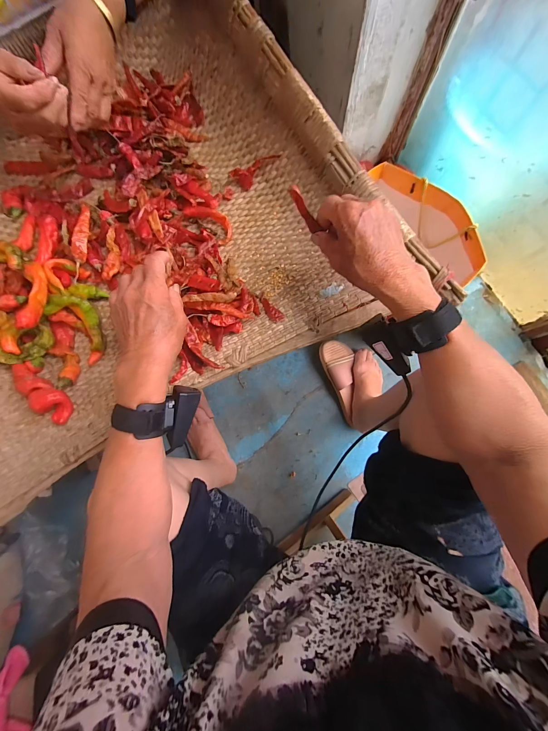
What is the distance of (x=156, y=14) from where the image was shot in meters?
0.440

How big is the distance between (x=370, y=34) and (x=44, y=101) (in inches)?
21.68

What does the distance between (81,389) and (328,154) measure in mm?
466

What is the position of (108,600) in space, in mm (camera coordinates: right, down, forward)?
(-134, 191, 225)

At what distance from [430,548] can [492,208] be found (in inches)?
29.91

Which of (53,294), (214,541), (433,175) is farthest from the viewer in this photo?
(433,175)

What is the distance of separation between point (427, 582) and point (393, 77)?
907mm

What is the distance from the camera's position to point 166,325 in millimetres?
293

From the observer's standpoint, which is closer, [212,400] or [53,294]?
[53,294]

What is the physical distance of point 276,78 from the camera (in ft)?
1.220

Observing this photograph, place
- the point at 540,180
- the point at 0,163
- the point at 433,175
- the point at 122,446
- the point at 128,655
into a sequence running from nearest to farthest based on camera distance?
the point at 128,655 < the point at 122,446 < the point at 0,163 < the point at 540,180 < the point at 433,175

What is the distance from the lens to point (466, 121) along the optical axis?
615 mm

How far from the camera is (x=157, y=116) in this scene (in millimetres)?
452

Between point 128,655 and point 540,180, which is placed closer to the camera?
point 128,655

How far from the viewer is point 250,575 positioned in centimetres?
37.0

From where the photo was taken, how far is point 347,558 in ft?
1.149

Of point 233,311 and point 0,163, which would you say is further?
point 0,163

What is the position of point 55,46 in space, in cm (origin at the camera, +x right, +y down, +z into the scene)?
(-26.3, -38.5, 33.4)

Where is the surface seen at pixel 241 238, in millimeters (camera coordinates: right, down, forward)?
(-50, -196, 427)

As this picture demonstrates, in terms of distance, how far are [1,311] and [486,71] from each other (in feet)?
3.084

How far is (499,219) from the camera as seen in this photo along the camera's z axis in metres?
0.666

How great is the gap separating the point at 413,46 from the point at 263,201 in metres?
0.519

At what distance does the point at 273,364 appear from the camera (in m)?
0.781
